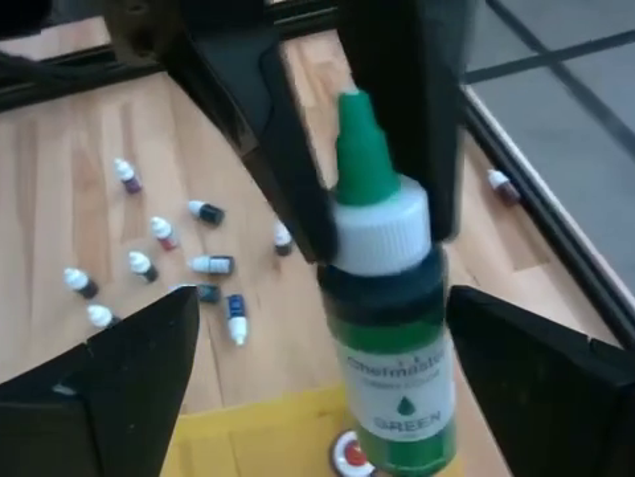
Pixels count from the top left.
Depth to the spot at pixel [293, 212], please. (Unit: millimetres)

94

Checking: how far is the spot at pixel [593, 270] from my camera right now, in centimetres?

43.1

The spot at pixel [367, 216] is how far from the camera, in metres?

0.097

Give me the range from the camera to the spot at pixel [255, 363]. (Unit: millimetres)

401

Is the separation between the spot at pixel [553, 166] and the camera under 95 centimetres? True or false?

false

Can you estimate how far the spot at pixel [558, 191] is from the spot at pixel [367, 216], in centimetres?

167.6

